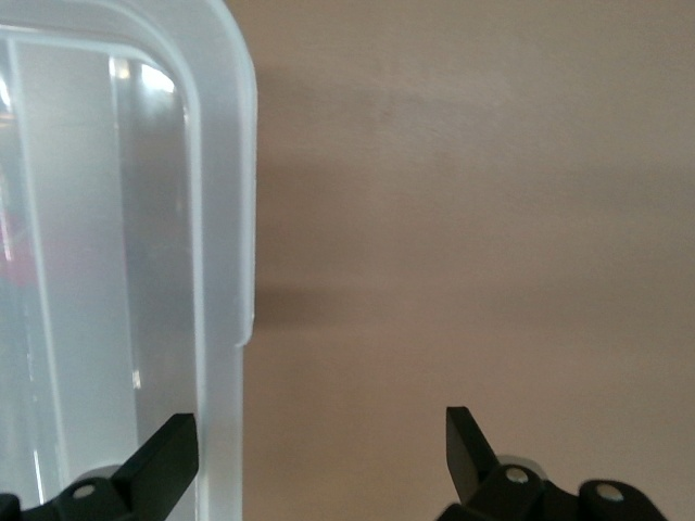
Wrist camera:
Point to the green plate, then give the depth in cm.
No green plate in view
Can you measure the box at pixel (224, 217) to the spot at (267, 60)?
15.0 cm
